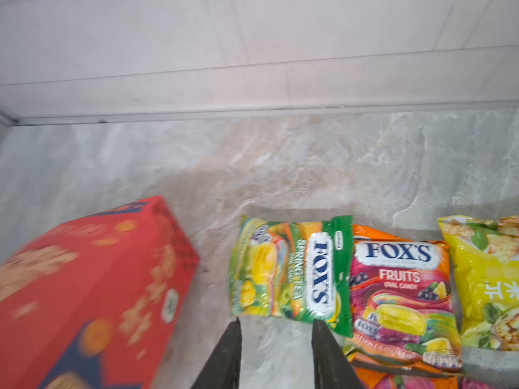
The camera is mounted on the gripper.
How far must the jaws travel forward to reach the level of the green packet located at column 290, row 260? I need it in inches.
6.7 in
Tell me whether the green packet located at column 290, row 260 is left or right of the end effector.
right
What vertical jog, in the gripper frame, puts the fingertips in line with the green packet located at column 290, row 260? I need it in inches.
3.9 in down
